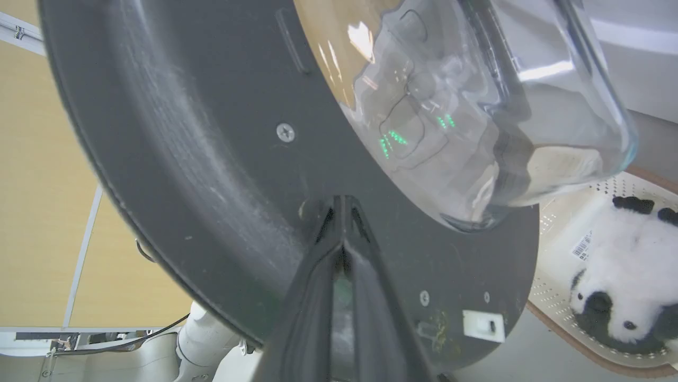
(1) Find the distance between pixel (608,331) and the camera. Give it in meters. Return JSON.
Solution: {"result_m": 0.332}
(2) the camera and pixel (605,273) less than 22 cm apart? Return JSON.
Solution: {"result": false}
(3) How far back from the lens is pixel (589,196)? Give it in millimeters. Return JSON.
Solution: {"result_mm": 453}
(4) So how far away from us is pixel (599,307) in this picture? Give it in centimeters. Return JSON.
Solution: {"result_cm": 34.8}
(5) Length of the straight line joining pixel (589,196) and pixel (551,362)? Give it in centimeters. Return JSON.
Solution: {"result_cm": 30.7}
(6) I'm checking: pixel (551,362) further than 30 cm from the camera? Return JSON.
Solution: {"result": true}
